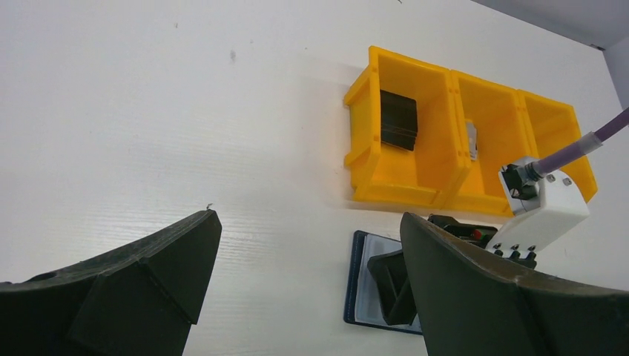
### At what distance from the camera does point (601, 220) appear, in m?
~0.559 metres

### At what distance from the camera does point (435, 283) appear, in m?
~0.102 metres

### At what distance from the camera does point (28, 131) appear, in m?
~0.299 metres

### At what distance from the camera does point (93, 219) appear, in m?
~0.295 metres

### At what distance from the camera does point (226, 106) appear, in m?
~0.376 metres

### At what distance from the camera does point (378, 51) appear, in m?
~0.380 metres

